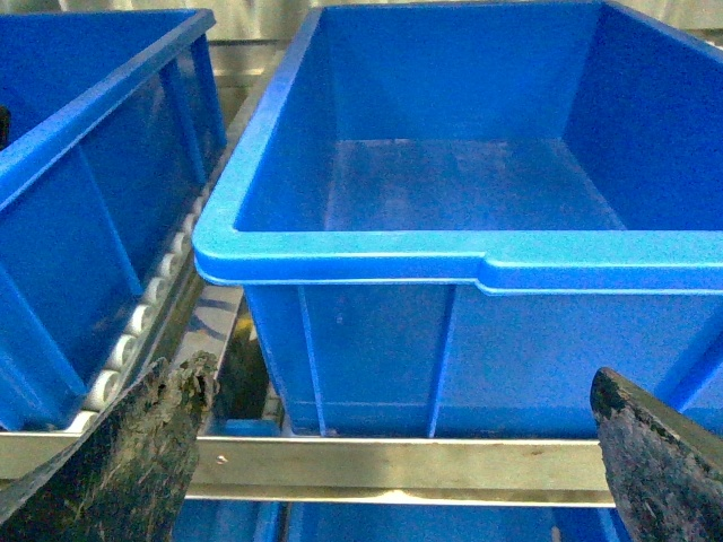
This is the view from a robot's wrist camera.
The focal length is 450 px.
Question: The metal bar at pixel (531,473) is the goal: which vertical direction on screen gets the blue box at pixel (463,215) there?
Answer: Down

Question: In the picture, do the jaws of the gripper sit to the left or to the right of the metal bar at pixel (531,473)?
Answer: Left

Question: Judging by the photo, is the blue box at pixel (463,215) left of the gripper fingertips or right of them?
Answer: Right

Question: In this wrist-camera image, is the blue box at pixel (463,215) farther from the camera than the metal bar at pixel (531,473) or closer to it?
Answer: Farther

